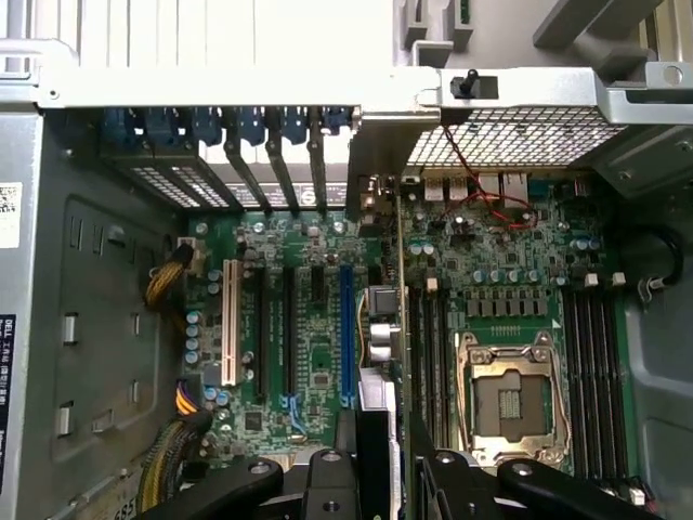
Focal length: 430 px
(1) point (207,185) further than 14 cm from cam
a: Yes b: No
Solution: a
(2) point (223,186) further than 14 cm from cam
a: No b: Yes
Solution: b
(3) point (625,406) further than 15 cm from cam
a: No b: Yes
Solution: b
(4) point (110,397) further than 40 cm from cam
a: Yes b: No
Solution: b
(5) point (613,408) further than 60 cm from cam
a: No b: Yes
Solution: a
